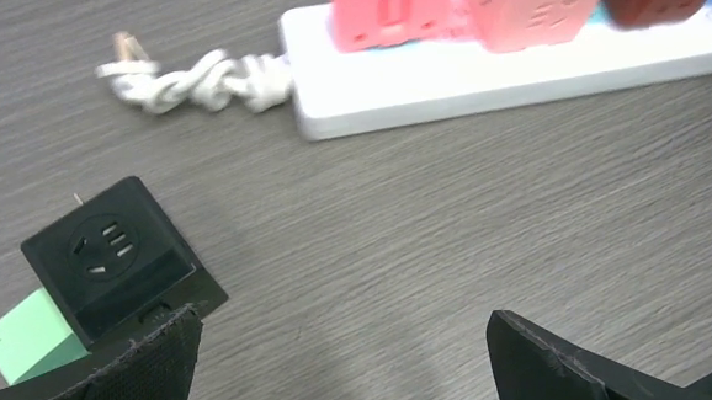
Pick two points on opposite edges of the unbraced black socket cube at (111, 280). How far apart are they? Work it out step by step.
Physical span ≈ 5.9 cm
Edge pixels: (61, 313), (181, 235)
Span in pixels = √((181 − 61)² + (313 − 235)²) = 143 px
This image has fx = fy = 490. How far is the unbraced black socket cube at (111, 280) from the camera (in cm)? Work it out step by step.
Distance from the camera = focal length × physical span ÷ span in pixels = 490 × 5.9 ÷ 143 = 20.2 cm
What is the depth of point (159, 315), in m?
0.22
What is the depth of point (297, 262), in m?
0.27
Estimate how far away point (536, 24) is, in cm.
27.7
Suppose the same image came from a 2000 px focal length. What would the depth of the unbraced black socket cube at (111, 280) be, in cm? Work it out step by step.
Distance from the camera = focal length × physical span ÷ span in pixels = 2000 × 5.9 ÷ 143 = 82.5 cm
